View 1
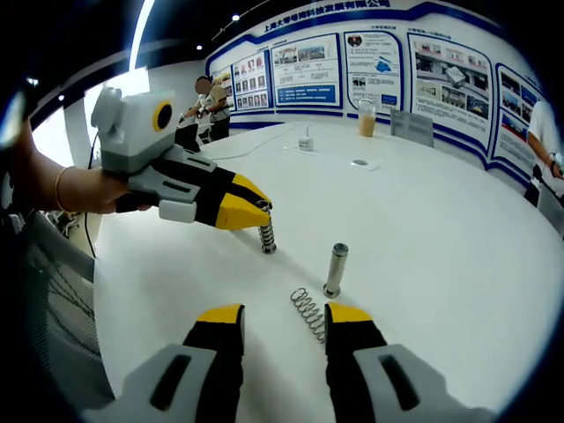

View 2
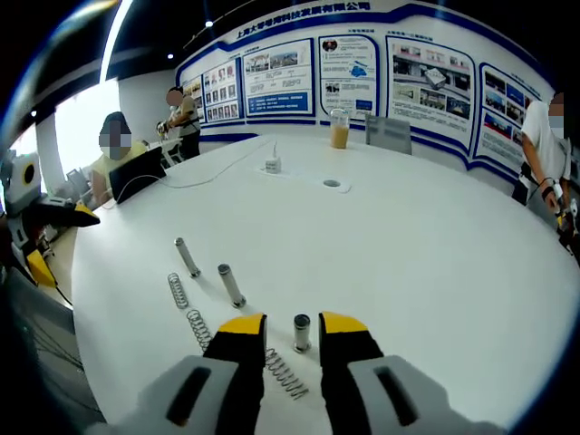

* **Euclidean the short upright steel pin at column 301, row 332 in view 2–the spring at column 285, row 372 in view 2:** 56 mm.
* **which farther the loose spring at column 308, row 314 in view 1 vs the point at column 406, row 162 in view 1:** The point at column 406, row 162 in view 1.
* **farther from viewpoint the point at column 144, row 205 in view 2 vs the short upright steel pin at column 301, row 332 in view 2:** The point at column 144, row 205 in view 2.
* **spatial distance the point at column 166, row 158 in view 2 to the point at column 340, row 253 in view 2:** 2196 mm.
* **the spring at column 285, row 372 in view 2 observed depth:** 129 mm.
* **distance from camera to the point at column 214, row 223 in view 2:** 319 mm.
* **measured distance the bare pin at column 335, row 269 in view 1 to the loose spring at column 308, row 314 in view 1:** 48 mm.
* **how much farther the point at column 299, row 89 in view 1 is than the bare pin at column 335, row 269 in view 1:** 2030 mm.
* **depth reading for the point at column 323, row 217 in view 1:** 252 mm.
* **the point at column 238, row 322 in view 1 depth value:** 84 mm.
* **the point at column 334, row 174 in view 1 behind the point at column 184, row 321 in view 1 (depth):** 233 mm.
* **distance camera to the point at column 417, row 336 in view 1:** 105 mm.
